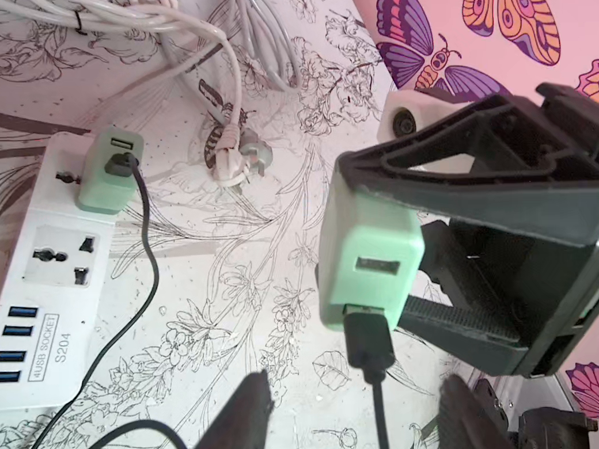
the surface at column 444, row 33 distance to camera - 58.7 centimetres
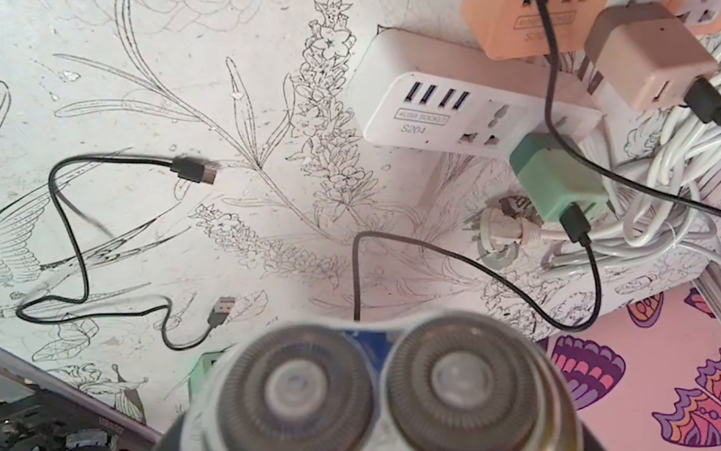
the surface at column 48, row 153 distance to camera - 27.6 centimetres
